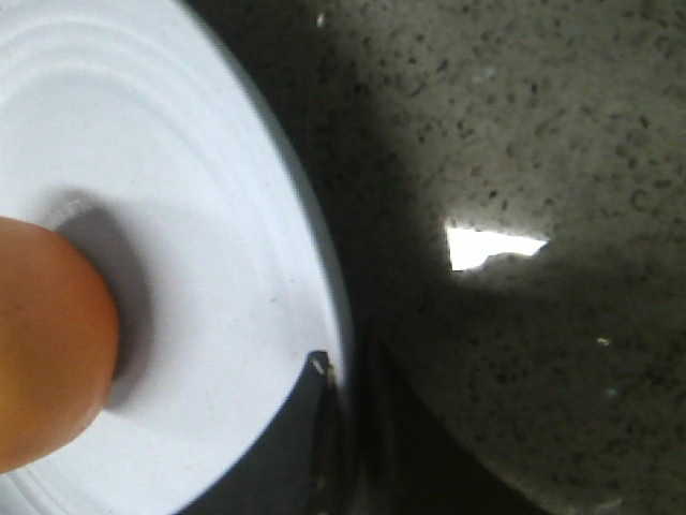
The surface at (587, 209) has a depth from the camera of 11 centimetres.
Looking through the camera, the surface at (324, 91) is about 13 centimetres away.
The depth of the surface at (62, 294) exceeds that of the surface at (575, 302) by 3 centimetres.
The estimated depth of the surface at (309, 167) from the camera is 14 centimetres.
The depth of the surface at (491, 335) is 12 centimetres.
